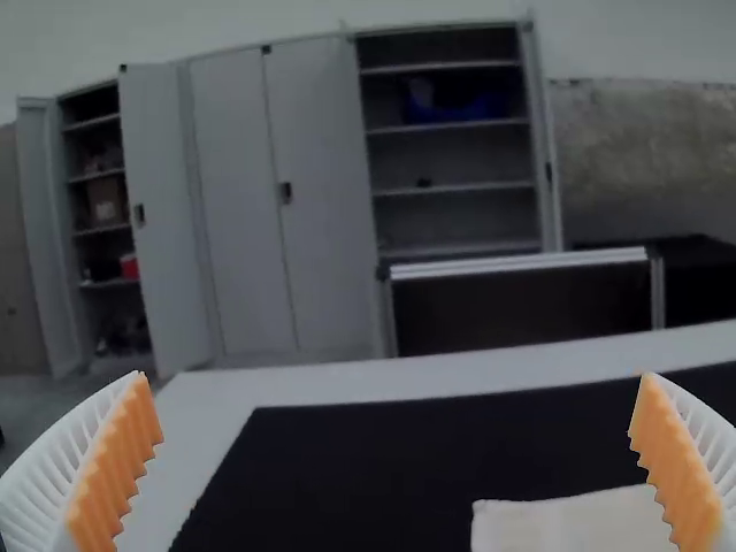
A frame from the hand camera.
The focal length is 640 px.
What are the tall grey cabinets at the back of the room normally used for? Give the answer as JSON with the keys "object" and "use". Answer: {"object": "tall grey cabinets", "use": "storing things"}
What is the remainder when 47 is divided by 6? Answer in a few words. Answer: The remainder is 5
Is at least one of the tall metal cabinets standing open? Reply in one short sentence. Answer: Yes, at least one of the cabinets is open.
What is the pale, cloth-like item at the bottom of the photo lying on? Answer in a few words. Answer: A flat black mat
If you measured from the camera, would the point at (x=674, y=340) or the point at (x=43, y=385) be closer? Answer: the point at (x=674, y=340)
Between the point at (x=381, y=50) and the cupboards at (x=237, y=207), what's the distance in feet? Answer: around 4.1 ft
